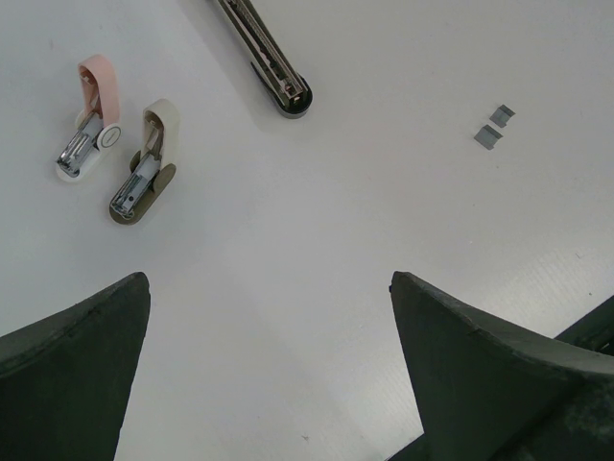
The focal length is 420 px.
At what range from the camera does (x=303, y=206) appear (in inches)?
13.54

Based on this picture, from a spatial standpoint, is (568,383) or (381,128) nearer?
(568,383)

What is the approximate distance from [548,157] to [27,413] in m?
0.390

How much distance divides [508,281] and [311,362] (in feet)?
0.563

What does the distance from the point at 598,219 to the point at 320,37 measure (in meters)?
0.273

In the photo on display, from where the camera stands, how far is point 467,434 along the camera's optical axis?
0.313 ft

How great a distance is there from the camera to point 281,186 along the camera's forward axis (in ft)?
1.131

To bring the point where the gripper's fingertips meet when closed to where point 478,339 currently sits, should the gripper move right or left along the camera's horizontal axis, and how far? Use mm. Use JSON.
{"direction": "right", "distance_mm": 50}

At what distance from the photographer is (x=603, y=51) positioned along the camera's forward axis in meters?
0.366

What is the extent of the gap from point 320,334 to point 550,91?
279 mm

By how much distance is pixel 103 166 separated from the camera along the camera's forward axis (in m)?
0.341

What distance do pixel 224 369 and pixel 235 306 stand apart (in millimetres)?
51

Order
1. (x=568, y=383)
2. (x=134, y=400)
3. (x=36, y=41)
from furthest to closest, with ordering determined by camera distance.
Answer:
(x=36, y=41)
(x=134, y=400)
(x=568, y=383)

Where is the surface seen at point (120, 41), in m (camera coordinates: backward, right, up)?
(-0.351, -0.164, 0.166)

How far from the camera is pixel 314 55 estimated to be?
0.357m

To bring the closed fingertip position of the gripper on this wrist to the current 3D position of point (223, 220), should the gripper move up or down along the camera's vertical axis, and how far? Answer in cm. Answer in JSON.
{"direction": "up", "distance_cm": 2.7}

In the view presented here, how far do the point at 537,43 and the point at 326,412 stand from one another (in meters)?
0.354

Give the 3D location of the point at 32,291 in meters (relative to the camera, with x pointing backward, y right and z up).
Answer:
(-0.328, -0.231, -0.051)

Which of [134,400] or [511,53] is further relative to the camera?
[511,53]

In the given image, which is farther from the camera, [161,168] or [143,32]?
[143,32]

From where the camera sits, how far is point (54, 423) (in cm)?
8.1

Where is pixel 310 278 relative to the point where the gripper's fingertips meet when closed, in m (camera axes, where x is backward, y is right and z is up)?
(-0.190, 0.016, -0.020)

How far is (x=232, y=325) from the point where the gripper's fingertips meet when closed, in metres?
0.198

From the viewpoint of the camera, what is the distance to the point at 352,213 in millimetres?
345

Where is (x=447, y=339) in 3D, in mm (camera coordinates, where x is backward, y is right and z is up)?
(-105, 35, -27)

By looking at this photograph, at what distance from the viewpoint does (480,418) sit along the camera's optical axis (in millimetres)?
89

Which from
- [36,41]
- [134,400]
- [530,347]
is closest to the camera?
[530,347]
